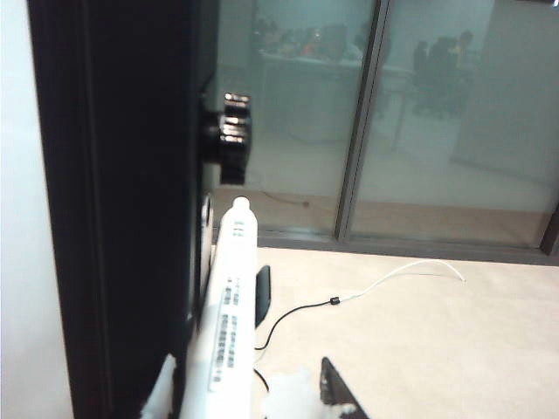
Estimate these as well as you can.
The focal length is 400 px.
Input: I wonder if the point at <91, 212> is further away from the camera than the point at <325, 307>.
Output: no
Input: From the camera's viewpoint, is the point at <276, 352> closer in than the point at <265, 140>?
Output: yes
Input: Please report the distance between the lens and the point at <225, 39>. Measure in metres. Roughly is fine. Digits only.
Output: 1.4
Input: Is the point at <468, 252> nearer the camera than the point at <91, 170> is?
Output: no
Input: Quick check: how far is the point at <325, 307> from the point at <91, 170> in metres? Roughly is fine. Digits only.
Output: 1.4
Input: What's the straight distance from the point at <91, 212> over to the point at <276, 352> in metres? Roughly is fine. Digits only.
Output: 1.3
